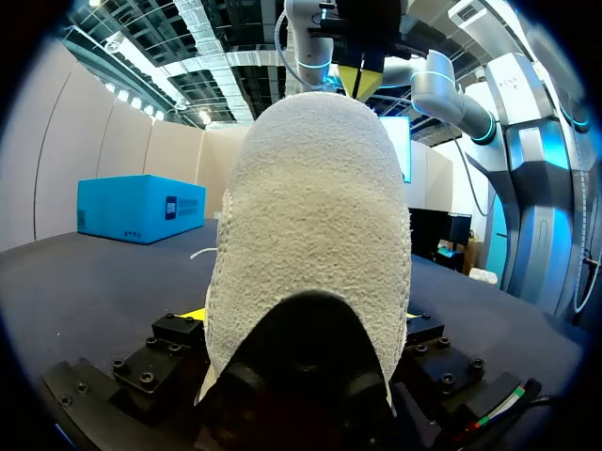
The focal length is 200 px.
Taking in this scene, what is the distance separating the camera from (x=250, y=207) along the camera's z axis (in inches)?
2.67

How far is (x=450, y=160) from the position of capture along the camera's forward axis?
7.994 feet

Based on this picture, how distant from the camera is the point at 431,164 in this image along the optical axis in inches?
86.50

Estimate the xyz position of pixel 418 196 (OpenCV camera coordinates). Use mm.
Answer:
(1501, -420, 2177)

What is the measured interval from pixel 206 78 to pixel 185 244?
5.284 metres

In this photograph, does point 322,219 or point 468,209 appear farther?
point 468,209

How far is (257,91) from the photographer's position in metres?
4.288

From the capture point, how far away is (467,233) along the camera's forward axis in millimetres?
1710

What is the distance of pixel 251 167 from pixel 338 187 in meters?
0.033

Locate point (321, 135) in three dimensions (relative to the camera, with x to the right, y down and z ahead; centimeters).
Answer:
(0.8, -3.6, 7.0)

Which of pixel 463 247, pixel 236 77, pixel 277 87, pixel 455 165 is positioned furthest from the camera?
pixel 277 87

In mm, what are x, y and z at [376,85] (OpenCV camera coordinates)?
(71, -134, 137)

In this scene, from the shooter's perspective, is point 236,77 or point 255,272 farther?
point 236,77

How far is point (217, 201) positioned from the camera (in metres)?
2.408

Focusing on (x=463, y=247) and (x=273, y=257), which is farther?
(x=463, y=247)

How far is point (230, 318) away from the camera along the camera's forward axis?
0.062m

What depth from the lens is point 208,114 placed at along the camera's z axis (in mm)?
4640

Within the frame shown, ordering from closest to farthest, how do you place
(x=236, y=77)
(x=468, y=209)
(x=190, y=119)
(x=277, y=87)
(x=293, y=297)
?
(x=293, y=297) → (x=468, y=209) → (x=236, y=77) → (x=277, y=87) → (x=190, y=119)

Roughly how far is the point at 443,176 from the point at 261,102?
495.3 cm

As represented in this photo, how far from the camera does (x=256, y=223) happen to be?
6.6 centimetres

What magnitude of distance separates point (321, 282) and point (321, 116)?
64 millimetres

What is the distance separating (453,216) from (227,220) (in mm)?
2634

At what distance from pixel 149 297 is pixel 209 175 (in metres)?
2.588
